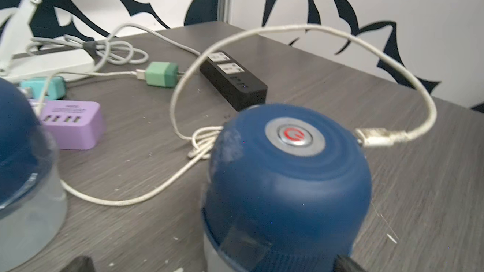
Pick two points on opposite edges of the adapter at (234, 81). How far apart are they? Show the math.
True span ≈ 6.0 cm
Edges: (223, 96), (245, 68)
Apparent span = √((245 - 223)² + (96 - 68)²) = 36 px
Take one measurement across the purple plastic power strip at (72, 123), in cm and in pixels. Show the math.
True span ≈ 5.4 cm
Edges: (72, 100), (72, 149)
Apparent span = 149 - 100 = 49 px
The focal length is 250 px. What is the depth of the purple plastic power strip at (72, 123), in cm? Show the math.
Depth = focal length · true span / apparent span = 250 · 5.4 / 49 = 27.6 cm
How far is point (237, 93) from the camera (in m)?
0.353
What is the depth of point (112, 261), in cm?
18.3
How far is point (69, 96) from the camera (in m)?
0.358
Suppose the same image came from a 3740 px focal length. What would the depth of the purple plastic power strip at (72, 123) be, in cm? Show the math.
Depth = focal length · true span / apparent span = 3740 · 5.4 / 49 = 412.2 cm
